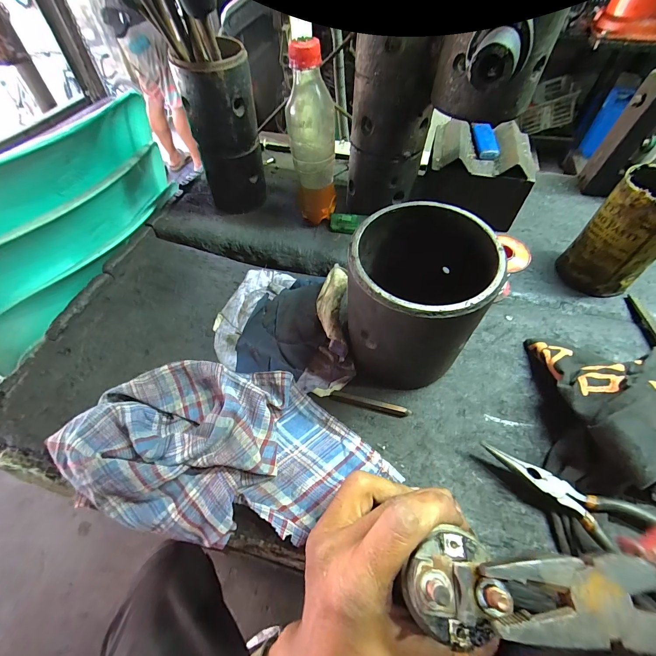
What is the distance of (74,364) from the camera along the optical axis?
0.33 metres

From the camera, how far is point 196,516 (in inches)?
9.66

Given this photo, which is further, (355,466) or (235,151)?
(235,151)

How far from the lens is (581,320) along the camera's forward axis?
0.35 m

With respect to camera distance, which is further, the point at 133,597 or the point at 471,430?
the point at 133,597

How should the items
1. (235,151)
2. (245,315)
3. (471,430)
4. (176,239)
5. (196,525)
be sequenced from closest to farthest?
(196,525), (471,430), (245,315), (235,151), (176,239)

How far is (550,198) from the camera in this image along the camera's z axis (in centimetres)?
48.1

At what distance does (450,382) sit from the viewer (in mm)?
317

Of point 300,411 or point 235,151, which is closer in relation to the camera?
point 300,411

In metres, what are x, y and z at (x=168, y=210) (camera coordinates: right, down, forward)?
(-0.227, -0.168, 0.461)

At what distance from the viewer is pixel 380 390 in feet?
1.04

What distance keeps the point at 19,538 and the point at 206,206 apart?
3.899ft

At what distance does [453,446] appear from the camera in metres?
0.28

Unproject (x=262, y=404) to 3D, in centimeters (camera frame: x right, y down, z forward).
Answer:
(-5.6, 6.5, 27.6)

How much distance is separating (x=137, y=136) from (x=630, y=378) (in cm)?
64.0

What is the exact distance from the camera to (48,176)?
0.36m

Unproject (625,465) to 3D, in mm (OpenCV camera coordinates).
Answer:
(210, 97, 228)

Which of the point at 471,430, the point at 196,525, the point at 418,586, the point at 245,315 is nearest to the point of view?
the point at 418,586

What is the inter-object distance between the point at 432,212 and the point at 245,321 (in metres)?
0.22

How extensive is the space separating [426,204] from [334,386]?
180mm

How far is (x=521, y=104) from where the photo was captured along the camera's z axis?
28.6 cm

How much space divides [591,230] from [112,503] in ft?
1.69

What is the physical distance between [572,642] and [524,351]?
246 millimetres
